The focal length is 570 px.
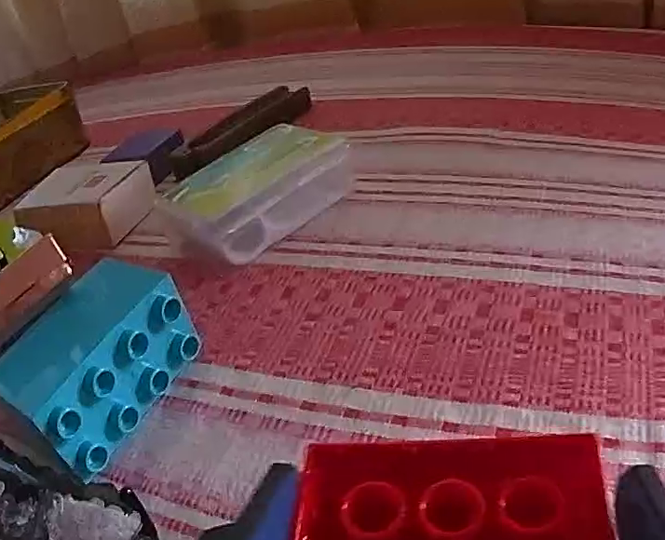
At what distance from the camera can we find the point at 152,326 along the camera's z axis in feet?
0.570

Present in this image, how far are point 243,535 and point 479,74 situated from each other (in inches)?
13.54

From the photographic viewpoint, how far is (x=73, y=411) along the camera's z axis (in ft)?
0.487

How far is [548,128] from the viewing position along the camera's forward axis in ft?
0.909

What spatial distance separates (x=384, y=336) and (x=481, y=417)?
4.5 centimetres

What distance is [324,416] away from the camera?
0.517 feet

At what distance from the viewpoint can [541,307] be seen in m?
0.173

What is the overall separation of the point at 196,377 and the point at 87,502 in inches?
2.69

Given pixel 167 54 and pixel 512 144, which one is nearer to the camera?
pixel 512 144

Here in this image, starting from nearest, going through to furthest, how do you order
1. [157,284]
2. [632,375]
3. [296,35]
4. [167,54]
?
[632,375] < [157,284] < [296,35] < [167,54]

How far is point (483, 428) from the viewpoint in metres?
0.141

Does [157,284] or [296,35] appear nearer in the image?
[157,284]

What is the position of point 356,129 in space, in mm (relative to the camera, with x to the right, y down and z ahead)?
(11, -78, 315)

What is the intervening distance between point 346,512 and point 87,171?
9.96 inches

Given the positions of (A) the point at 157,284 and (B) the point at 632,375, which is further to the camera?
(A) the point at 157,284

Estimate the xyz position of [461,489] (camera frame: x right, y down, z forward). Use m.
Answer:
(0.024, 0.042, 0.101)

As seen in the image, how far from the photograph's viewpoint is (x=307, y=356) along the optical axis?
178 mm

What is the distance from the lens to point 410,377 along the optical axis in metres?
0.162

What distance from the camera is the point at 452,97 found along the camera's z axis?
33.0 cm

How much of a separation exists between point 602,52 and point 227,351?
13.71 inches

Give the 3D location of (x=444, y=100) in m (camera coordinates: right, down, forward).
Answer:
(0.064, -0.103, 0.328)

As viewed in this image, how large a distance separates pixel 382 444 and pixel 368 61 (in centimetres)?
36.8

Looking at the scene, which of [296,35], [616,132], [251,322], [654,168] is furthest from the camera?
[296,35]
